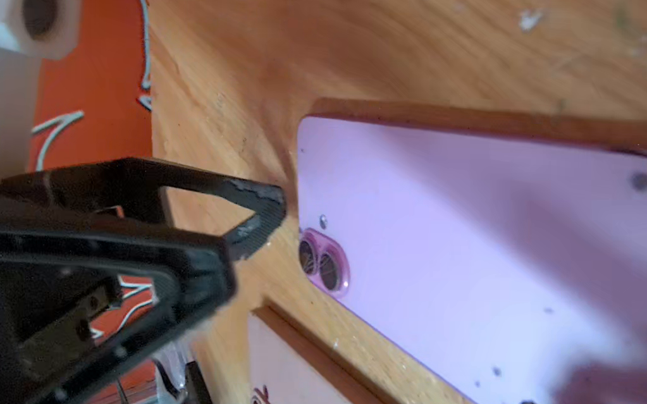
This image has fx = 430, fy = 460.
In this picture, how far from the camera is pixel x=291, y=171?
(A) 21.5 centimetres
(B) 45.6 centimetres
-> A
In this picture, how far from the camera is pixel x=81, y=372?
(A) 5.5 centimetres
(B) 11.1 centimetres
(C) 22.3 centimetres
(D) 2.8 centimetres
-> B
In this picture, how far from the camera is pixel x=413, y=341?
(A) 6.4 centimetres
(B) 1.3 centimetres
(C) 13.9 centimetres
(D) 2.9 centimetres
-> C
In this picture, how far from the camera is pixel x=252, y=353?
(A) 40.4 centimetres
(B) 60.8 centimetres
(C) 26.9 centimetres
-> C
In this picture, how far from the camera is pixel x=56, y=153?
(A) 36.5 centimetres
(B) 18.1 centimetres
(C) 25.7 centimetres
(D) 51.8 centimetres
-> D
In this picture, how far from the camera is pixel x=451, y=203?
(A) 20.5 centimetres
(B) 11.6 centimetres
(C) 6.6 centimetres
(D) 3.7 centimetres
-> B
